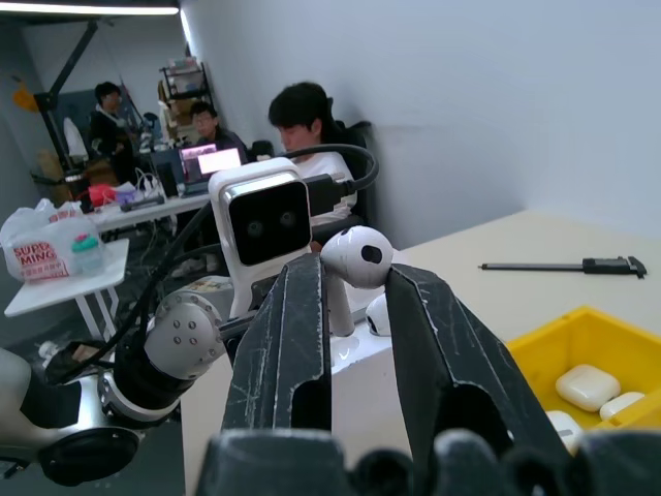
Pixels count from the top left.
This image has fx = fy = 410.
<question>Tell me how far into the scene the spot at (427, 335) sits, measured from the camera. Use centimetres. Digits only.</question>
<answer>6.8</answer>
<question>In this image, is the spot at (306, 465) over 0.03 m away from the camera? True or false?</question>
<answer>True</answer>
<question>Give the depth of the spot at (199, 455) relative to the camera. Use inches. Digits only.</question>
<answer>15.5</answer>
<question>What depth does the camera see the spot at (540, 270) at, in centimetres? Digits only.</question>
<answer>63.1</answer>
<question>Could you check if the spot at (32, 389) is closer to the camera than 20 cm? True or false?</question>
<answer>False</answer>
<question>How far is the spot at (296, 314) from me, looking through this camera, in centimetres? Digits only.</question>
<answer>6.9</answer>
